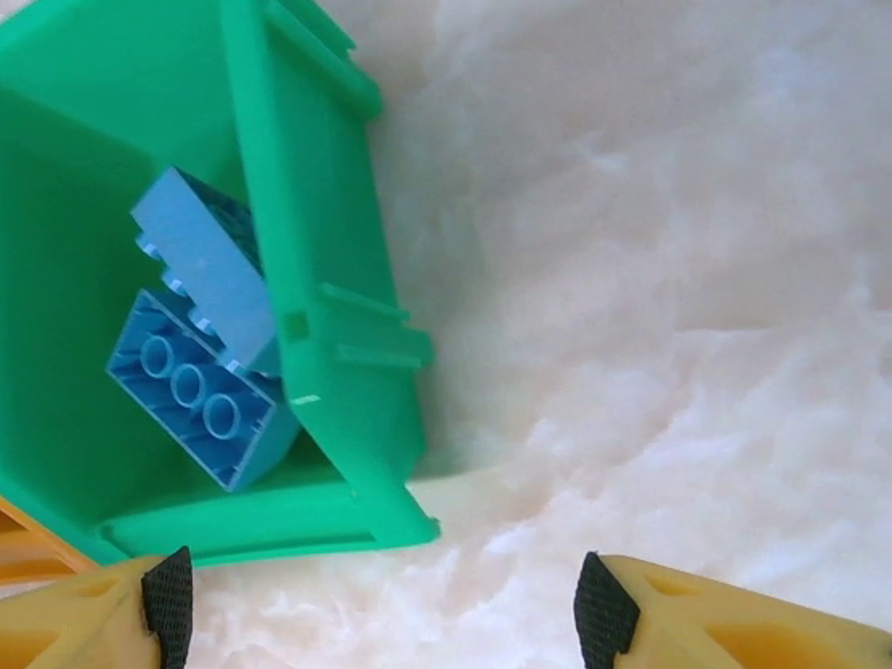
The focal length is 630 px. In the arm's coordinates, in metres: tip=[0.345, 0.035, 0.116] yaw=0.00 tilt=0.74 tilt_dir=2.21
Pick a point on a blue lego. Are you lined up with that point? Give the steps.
Blue lego: pixel (230, 417)
Going straight down, the gripper lands at: (553, 506)
Error right in the image ≈ -0.084 m
Error up in the image ≈ 0.027 m
Image right, in the arm's axes = (cos(yaw), sin(yaw)) = (cos(0.00), sin(0.00)) = (1.000, 0.000)
Image up, in the arm's axes = (-sin(yaw), cos(yaw)) = (0.000, 1.000)
Move = error right * image right + error up * image up = -0.084 * (1.000, 0.000) + 0.027 * (0.000, 1.000) = (-0.084, 0.027) m
Target = tip + move = (0.345, 0.035) + (-0.084, 0.027) = (0.261, 0.062) m
Distance to move = sqrt((-0.084)^2 + 0.027^2) = 0.088 m
Lined up (within 0.02 m)? 0.088 >= 0.02, so no
